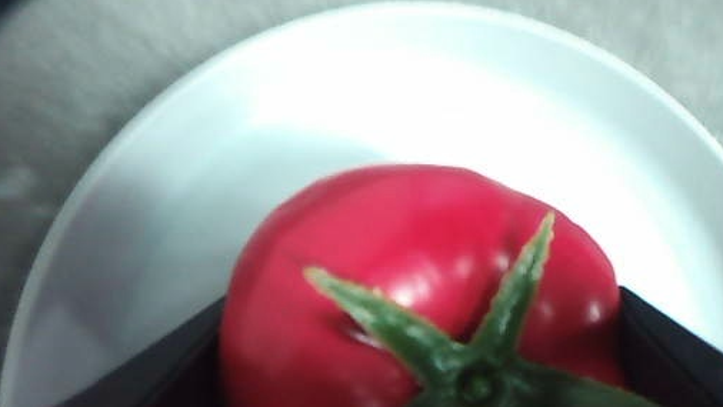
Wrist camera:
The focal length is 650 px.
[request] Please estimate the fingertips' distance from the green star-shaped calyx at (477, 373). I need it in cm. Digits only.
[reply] 3.0
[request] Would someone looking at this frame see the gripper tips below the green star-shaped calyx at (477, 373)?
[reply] no
